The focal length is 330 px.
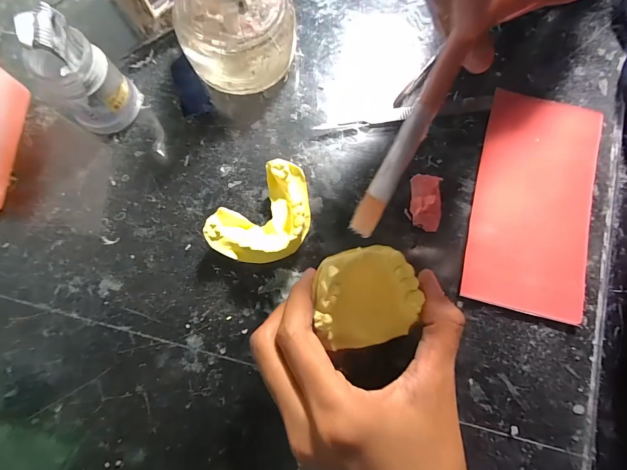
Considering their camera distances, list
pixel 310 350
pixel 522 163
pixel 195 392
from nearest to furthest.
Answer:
pixel 310 350, pixel 195 392, pixel 522 163

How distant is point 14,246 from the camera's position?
8.53 inches

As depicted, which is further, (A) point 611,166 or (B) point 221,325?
(A) point 611,166

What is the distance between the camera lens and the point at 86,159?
0.229 metres

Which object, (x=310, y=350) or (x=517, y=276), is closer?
(x=310, y=350)

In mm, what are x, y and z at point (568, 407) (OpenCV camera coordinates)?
(155, 105, 201)

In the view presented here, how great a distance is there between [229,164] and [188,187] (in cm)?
3.2

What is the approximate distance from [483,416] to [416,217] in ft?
0.415

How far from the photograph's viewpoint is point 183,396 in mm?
202

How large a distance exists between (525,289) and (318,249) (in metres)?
0.134

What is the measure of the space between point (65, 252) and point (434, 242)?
241 mm

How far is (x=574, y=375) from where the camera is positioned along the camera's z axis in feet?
0.673

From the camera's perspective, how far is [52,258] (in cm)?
21.6

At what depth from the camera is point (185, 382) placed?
0.668 feet

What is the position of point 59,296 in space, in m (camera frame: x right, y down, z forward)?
(-0.162, 0.039, 0.212)

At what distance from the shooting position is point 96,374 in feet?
0.665

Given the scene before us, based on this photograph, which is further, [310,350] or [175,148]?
[175,148]

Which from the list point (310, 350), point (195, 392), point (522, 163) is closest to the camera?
point (310, 350)

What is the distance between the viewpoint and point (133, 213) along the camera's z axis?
0.727 ft

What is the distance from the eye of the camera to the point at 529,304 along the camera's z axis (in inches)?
8.24

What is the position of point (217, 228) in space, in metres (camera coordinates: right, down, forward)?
(-0.057, -0.004, 0.198)

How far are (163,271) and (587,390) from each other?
27.4cm

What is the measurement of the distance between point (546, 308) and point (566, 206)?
7.0 centimetres
